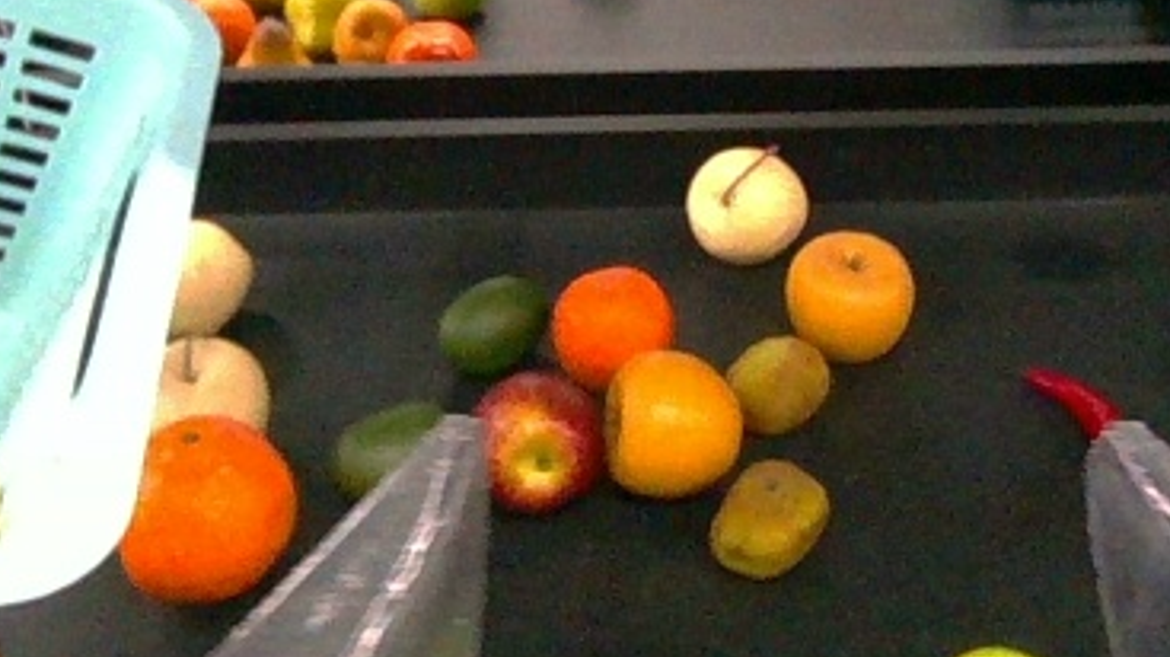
Question: Do you know how wide the round orange at column 667, row 406 is?
Answer: It's about 7.8 centimeters across.

Question: What distance separates the round orange at column 667, row 406 from the camera?
Answer: Depth: 73.5 centimeters.

